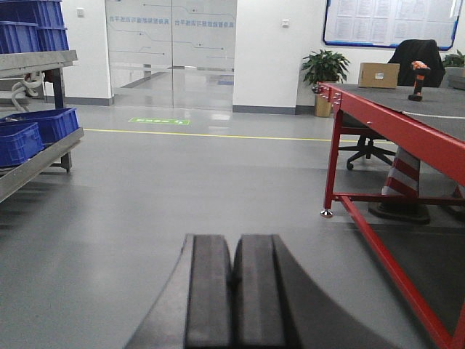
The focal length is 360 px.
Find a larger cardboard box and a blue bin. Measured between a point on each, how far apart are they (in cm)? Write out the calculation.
Larger cardboard box: at (375, 74), depth ≈ 228.0 cm
Blue bin: at (57, 123), depth ≈ 227.5 cm
Difference in the image plane ≈ 203.8 cm
Depth difference = 228.0 - 227.5 = 0.5 cm
Straight-line distance = sqrt(difference in the image plane^2 + depth difference^2) = sqrt(203.8^2 + 0.5^2) = 203.8 cm
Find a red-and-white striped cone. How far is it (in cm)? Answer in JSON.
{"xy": [402, 182], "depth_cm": 220.5}
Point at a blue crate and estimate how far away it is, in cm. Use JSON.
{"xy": [19, 139], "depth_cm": 191.1}
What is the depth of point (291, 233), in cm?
201.9
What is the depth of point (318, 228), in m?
2.08
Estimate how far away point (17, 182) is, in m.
1.76
